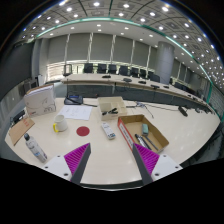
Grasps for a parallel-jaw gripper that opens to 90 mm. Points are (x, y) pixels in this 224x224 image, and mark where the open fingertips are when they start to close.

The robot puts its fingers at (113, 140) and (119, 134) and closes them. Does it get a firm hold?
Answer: No

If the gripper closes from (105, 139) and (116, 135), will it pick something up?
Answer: No

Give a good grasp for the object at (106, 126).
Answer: [[103, 135], [114, 132]]

